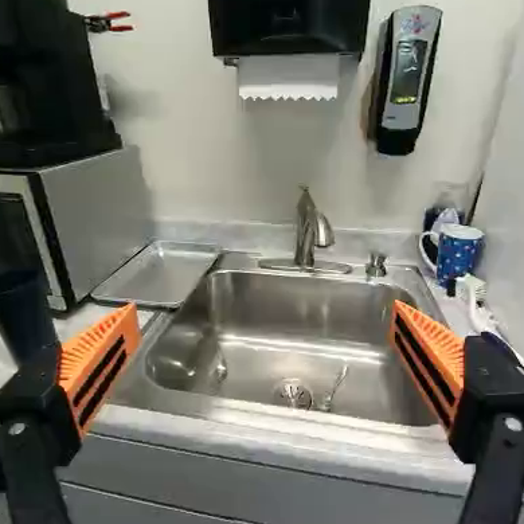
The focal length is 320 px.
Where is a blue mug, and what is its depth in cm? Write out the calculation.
Position in the image: (460, 243)
Edge pixels: (443, 225), (467, 273)
Size in the image = √((467 - 443)² + (273 - 225)²) = 54 px
Actual size ≈ 12.5 cm
Depth = focal length · actual size / size in the image = 320 · 12.5 / 54 = 74.1 cm
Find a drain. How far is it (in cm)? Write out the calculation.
Position in the image: (290, 393)
Edge pixels: (274, 394), (312, 394)
Size in the image = 312 - 274 = 38 px
Actual size ≈ 9.1 cm
Depth = focal length · actual size / size in the image = 320 · 9.1 / 38 = 76.6 cm
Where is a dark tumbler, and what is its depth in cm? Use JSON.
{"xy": [12, 294], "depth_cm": 50.7}
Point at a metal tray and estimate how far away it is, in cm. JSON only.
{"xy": [159, 278], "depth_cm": 85.9}
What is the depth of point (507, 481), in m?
0.09
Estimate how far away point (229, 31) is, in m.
0.61
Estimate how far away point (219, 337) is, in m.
0.91
